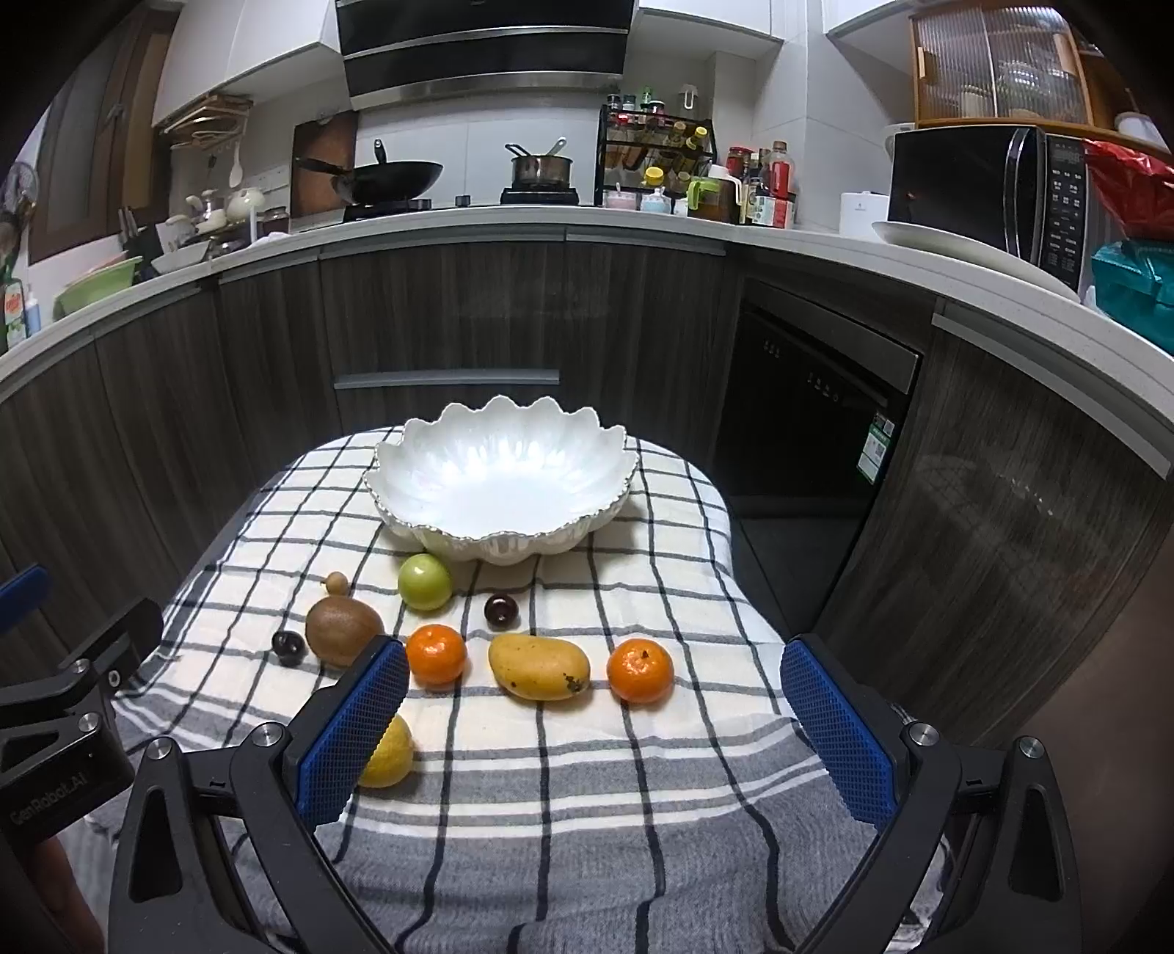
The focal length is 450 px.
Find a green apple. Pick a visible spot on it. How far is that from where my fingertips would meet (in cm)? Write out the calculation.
Where the fingertips would meet: at (598, 630), depth ≈ 12.9 cm
Green apple: at (425, 581), depth ≈ 34.8 cm
Forward = object depth - fingertip depth = 34.8 - 12.9 = 21.9 cm
Right of the fingertips ≈ -13.9 cm
Down from the fingertips ≈ 2.5 cm
Distance = √(forward² + right² + down²) = √(21.9² + (-13.9)² + 2.5²) = 26.1 cm
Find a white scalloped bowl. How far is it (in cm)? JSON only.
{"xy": [502, 477], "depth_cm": 53.9}
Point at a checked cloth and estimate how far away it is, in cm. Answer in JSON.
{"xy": [587, 807], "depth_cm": 23.5}
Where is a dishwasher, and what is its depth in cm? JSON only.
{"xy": [814, 396], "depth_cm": 63.2}
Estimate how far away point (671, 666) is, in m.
0.299
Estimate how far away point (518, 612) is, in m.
0.359
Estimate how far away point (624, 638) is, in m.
0.355
